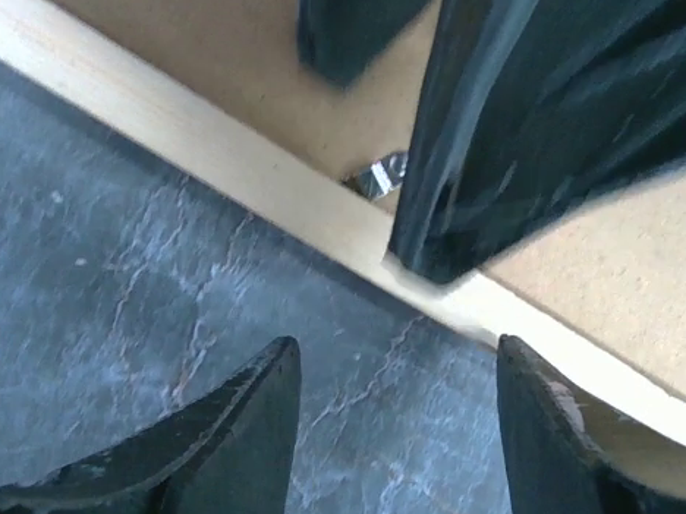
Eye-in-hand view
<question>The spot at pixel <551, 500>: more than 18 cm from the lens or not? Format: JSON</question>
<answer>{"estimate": false}</answer>
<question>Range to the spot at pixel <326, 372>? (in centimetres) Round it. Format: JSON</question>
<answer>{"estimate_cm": 17}</answer>
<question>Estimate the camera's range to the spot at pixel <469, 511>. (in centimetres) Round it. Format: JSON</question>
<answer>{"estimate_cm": 17}</answer>
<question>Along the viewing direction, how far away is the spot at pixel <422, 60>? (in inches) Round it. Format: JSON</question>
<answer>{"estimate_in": 6}</answer>
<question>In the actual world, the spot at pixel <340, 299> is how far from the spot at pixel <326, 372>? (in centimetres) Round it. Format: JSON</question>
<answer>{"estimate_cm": 2}</answer>
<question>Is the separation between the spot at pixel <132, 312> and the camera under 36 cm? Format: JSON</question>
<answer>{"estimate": true}</answer>
